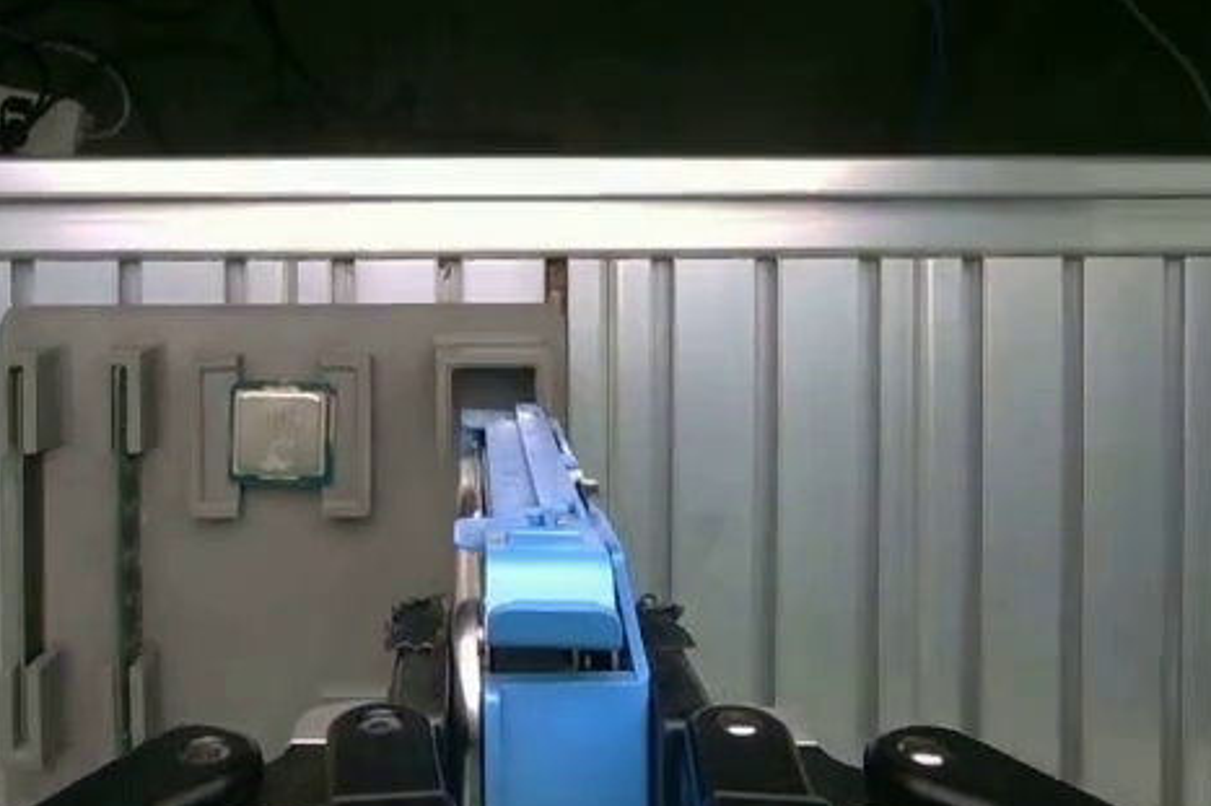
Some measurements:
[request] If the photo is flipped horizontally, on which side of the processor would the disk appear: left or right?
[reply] left
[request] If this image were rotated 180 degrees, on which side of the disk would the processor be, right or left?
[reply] right
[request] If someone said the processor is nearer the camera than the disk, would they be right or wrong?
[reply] wrong
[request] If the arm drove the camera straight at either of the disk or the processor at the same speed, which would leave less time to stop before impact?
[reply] the disk
